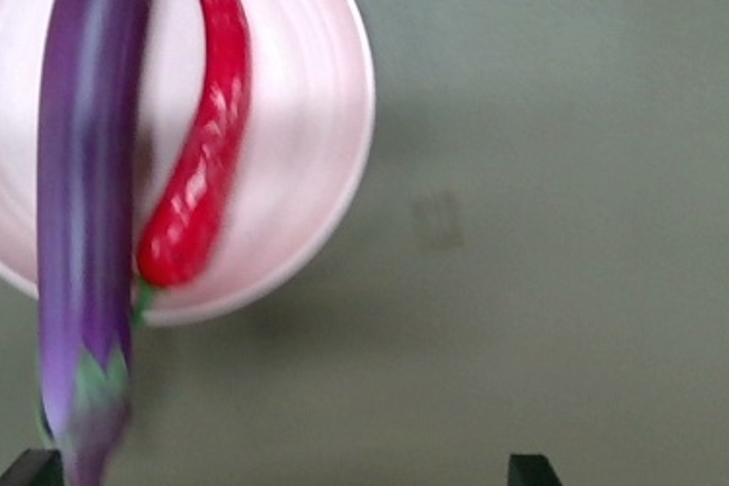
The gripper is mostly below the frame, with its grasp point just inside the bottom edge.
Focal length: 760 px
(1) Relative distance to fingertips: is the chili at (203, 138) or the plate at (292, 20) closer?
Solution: chili
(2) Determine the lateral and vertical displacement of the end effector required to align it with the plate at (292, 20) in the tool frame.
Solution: left by 1.0 cm, up by 11.9 cm
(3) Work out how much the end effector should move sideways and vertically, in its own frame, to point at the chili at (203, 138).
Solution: left by 4.7 cm, up by 6.7 cm
